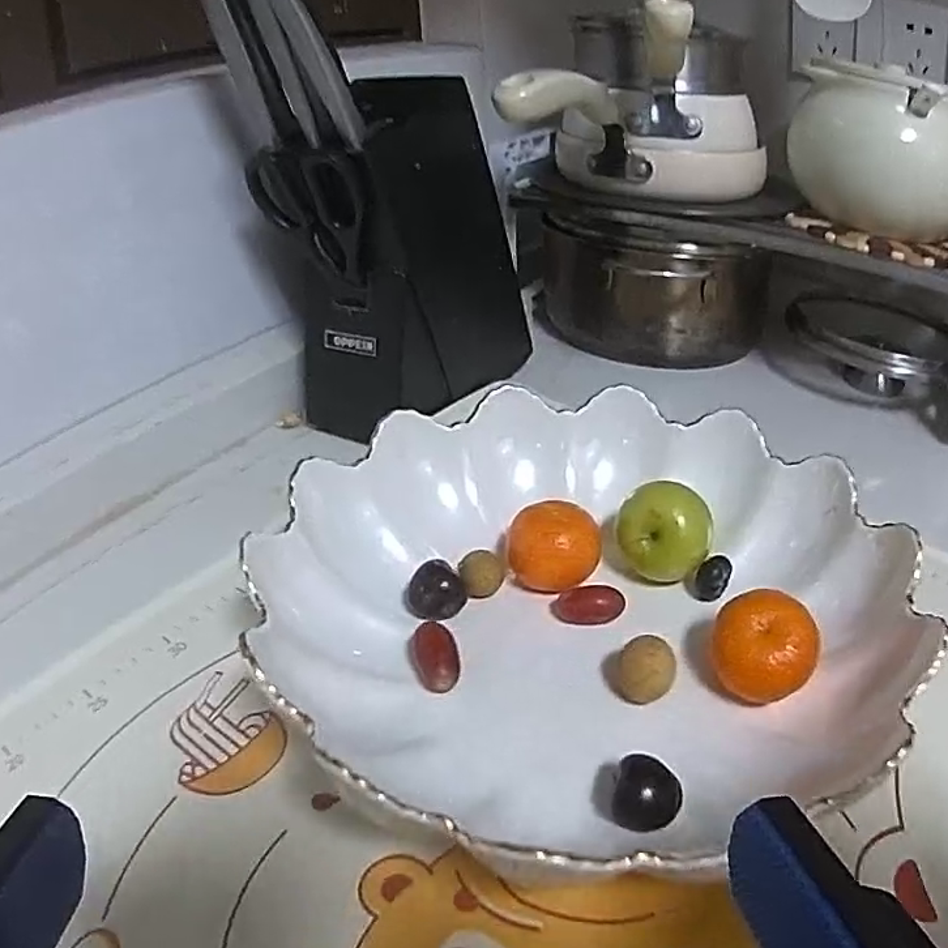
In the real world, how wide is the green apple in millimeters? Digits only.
47
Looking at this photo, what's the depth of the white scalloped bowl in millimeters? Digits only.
307
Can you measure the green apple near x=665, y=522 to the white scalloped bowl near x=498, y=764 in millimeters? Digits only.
140
